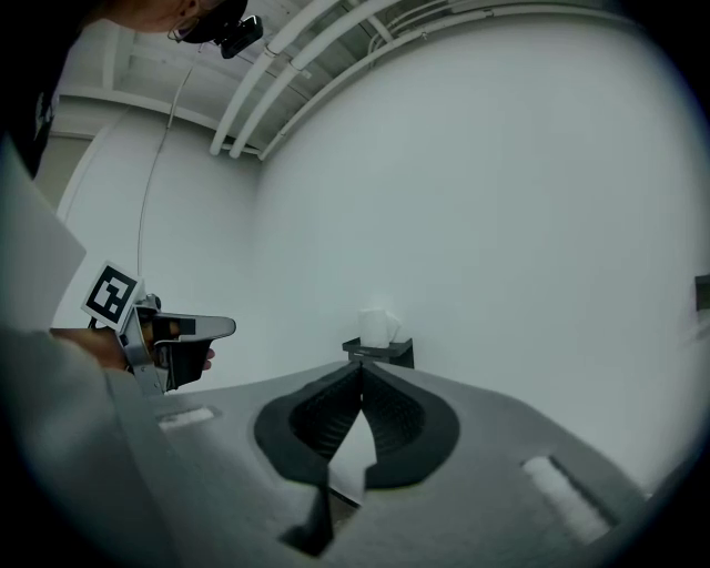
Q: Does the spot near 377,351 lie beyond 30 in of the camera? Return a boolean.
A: False
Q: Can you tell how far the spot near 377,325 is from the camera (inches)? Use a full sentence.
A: The estimated depth of the spot near 377,325 from the camera is 17.5 in.
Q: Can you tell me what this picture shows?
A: A fisheye view over a grey gripper with black fingers in a white-walled room, with a white object on a black stand ahead and a person at the left using another hand-held gripper with a square black-and-white marker.
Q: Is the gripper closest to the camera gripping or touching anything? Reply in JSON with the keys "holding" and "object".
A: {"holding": false, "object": null}
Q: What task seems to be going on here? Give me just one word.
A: Demonstration
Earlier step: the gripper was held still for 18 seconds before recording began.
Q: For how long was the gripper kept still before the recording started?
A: It was kept still for 18 seconds.
